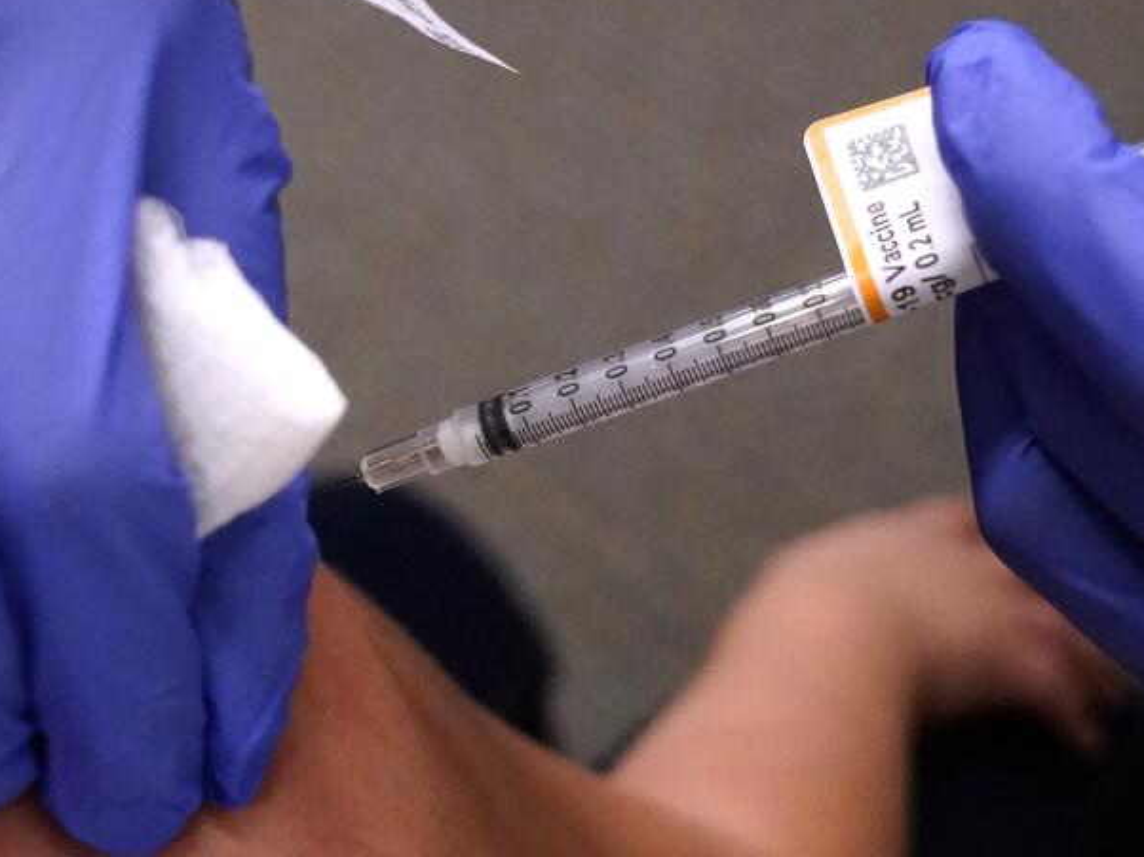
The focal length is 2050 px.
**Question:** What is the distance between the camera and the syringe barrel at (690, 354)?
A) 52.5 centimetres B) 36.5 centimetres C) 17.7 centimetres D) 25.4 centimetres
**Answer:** D) 25.4 centimetres

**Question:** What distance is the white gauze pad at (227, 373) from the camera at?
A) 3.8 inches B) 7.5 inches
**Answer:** B) 7.5 inches

